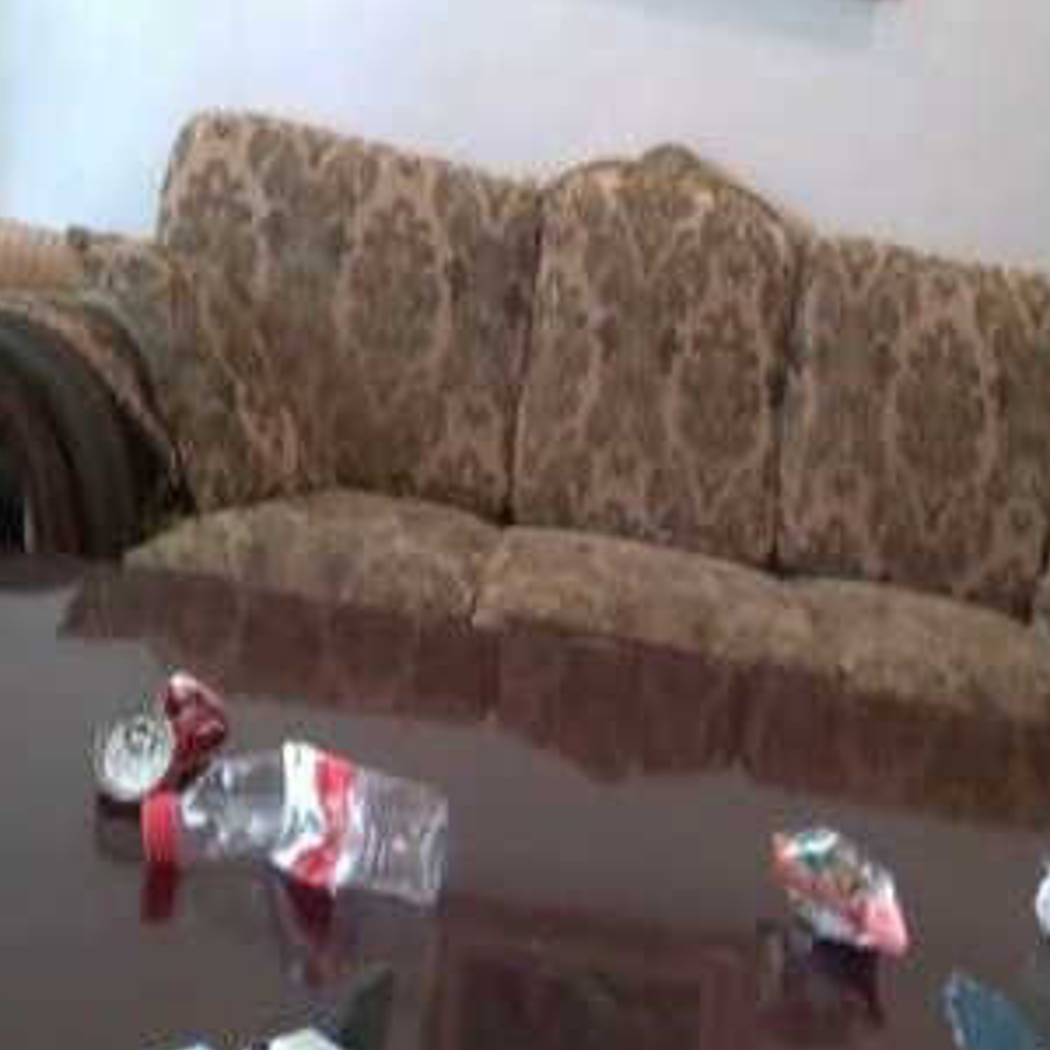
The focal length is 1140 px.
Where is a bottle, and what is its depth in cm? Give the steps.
Location: (334, 820)
Edge pixels: (172, 794), (445, 838)
Apparent span = √((445 - 172)² + (838 - 794)²) = 277 px
Physical span ≈ 18.2 cm
Distance from the camera = focal length × physical span / apparent span = 1140 × 18.2 / 277 = 74.9 cm
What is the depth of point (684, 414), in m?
2.255
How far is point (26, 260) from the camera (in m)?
2.116
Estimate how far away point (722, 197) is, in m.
2.308
